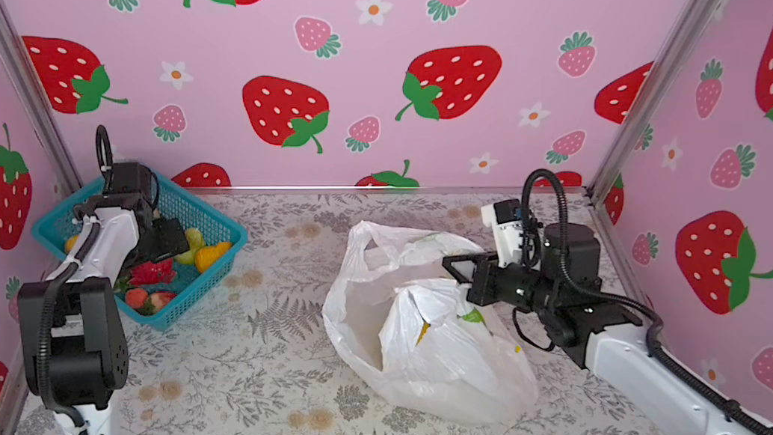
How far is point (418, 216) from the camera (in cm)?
120.4
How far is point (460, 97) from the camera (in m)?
1.101
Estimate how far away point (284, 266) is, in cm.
111.1
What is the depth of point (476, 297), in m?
0.753
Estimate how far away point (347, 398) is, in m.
0.933
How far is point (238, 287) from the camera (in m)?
1.079
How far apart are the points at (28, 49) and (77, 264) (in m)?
0.615
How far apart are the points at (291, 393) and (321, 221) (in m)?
0.398
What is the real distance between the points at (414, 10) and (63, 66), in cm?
66.1
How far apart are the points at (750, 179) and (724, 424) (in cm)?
57.0
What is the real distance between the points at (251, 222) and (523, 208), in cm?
61.4
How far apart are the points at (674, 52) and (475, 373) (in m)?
0.715
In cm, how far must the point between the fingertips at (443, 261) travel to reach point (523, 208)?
15.8
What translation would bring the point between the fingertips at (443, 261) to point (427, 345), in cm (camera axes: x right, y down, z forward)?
-5.1, 10.7, -12.3
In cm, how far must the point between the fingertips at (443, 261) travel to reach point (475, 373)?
17.5
